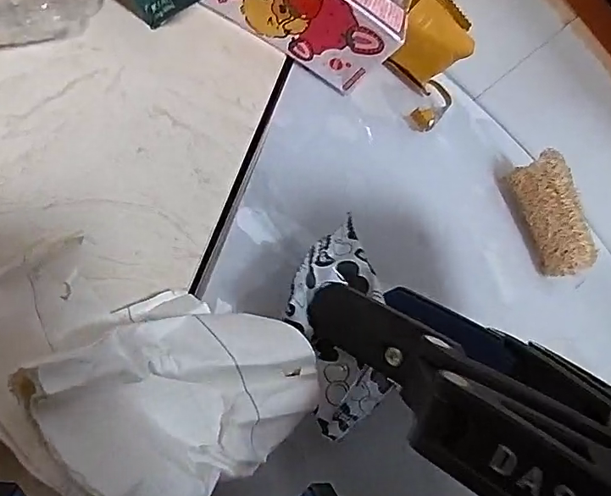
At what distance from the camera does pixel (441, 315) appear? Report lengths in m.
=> 0.189
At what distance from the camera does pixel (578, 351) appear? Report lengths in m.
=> 0.330
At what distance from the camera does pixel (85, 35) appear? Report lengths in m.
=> 0.200
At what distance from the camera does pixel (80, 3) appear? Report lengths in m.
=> 0.206
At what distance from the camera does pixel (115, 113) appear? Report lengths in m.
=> 0.188
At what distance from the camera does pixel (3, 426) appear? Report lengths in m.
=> 0.097
